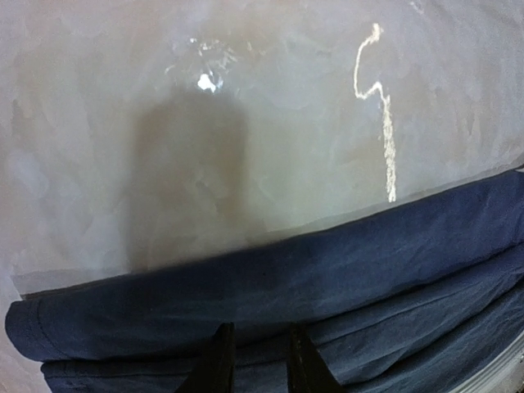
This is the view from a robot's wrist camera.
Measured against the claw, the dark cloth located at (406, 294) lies right.
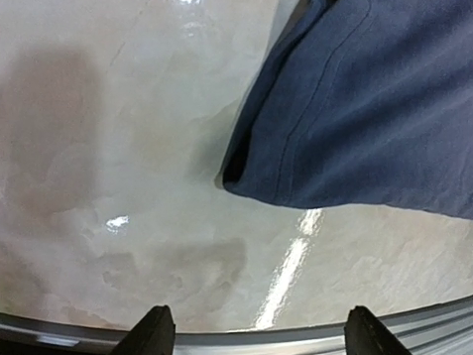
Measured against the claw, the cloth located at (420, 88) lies right.
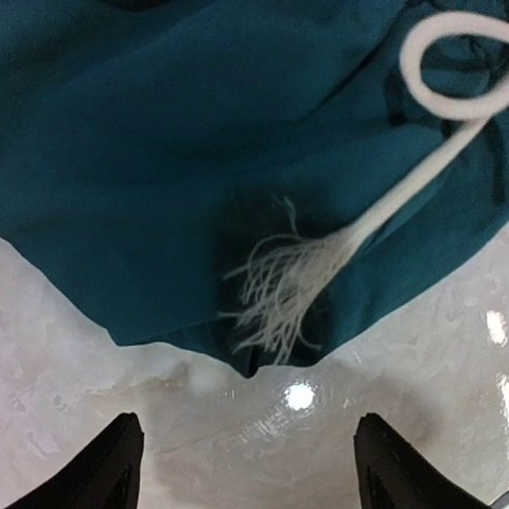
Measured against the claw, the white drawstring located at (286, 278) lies right.
